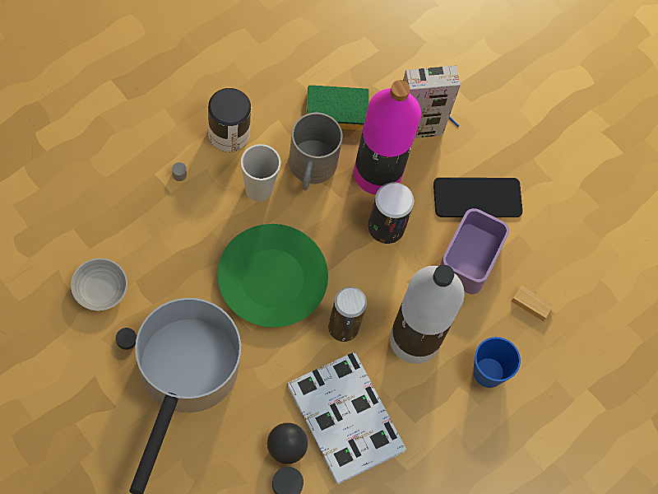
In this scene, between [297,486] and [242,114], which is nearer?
[297,486]

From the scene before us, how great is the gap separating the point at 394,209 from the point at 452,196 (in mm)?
185

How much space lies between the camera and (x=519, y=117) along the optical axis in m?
2.438

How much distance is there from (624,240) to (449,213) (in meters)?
0.320

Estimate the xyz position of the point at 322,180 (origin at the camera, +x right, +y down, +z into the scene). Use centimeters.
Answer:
(-1.1, -11.8, 234.8)

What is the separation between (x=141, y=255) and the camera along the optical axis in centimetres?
227.4

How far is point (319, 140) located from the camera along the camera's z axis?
2377mm

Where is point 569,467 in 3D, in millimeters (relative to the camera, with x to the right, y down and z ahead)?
(401, 367, 2193)

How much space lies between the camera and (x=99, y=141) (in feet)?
7.711

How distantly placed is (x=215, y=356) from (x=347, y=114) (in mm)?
509

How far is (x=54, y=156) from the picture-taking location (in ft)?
7.649

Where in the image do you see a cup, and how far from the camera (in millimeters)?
(260, 167), 2312 millimeters

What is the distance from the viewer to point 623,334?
7.517ft

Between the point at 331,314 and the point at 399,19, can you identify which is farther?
the point at 399,19

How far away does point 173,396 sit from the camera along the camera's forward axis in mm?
2087

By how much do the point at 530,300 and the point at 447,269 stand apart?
1.176 feet

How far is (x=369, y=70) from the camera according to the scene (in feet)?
8.038

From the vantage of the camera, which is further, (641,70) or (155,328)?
(641,70)

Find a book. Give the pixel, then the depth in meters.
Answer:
(345, 417), 2.177 meters
